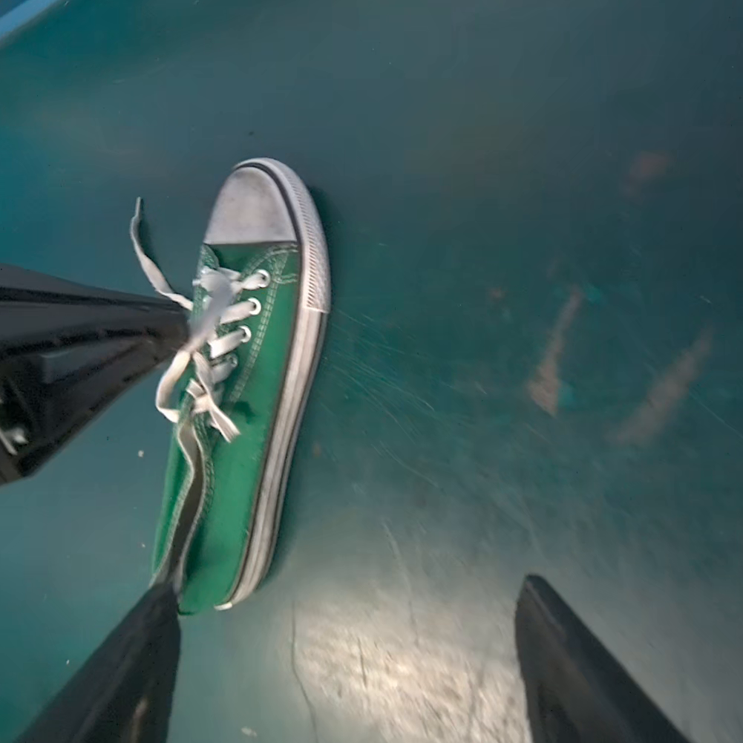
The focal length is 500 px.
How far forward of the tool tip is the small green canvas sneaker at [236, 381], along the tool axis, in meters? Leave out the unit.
0.192
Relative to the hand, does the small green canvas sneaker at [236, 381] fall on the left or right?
left
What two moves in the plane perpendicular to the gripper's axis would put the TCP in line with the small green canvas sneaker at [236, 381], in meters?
0.056 to the left; 0.077 down
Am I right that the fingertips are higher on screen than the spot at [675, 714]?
yes
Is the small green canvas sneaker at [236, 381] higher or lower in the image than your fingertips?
higher
